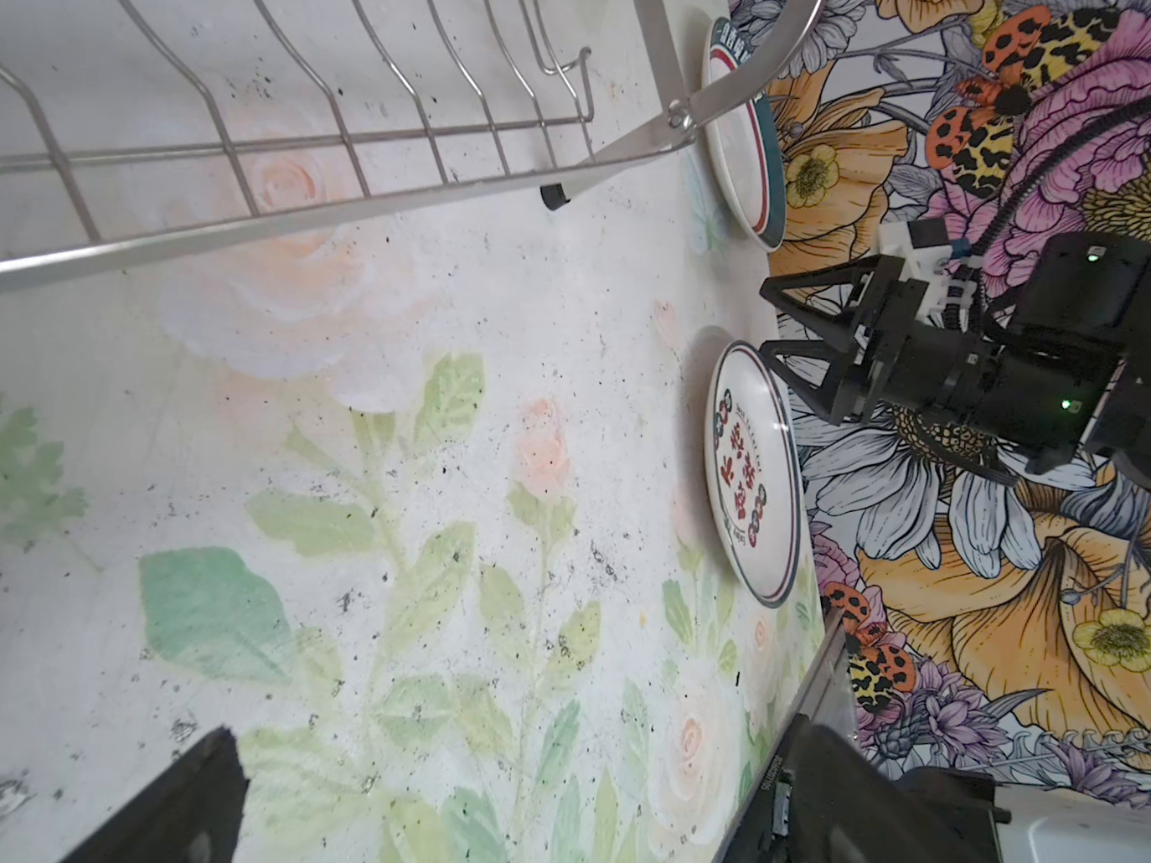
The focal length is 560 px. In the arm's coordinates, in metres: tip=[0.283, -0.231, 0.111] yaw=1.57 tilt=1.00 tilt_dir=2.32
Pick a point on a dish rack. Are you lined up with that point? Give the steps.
Dish rack: pixel (8, 134)
Where the gripper would land if it went straight down: (247, 665)
Error right in the image ≈ -0.065 m
Error up in the image ≈ 0.126 m
Image right, in the arm's axes = (cos(yaw), sin(yaw)) = (cos(1.57), sin(1.57)) = (0.001, 1.000)
Image up, in the arm's axes = (-sin(yaw), cos(yaw)) = (-1.000, 0.001)
Move = error right × image right + error up × image up = -0.065 × (0.001, 1.000) + 0.126 × (-1.000, 0.001) = (-0.126, -0.065) m
New position = tip + move = (0.283, -0.231) + (-0.126, -0.065) = (0.157, -0.296) m
Distance to move = √((-0.126)² + (-0.065)²) = 0.142 m
Lined up (within 0.02 m)? 0.142 ≥ 0.02, so no
